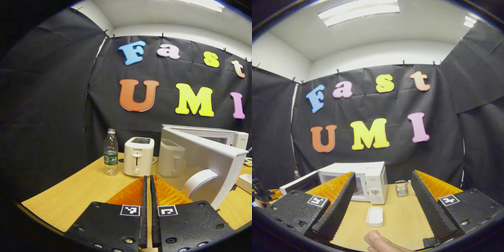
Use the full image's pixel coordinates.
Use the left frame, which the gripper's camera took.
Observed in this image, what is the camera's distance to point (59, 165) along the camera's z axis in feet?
2.063

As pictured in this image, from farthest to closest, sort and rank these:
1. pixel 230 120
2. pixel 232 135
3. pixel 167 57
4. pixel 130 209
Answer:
pixel 167 57
pixel 230 120
pixel 232 135
pixel 130 209

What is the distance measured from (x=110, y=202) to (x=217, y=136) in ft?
1.413

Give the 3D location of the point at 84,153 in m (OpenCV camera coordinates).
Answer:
(-0.336, 0.241, 0.818)

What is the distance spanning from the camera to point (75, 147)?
748 millimetres

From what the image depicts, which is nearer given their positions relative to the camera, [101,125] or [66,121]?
[66,121]

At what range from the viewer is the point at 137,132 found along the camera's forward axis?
770mm

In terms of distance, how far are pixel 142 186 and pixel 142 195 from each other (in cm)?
2.2

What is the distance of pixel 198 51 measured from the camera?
679 mm

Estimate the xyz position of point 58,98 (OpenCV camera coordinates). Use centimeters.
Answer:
(-45.4, -19.7, 61.4)

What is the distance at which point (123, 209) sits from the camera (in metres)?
0.063

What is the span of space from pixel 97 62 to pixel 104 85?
30.3cm

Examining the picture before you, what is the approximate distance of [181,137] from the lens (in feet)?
0.678

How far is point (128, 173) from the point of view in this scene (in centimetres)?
41.4

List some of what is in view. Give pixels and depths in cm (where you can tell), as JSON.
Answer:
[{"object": "toaster", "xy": [138, 155], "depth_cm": 39.5}, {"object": "microwave door", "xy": [207, 164]}, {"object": "wooden table", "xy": [78, 196], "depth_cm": 25.0}, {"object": "water bottle", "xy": [110, 152]}, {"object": "curved handle", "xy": [198, 180]}]

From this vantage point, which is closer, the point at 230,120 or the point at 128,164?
the point at 128,164

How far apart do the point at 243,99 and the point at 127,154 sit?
1108 mm

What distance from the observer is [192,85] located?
0.712 meters
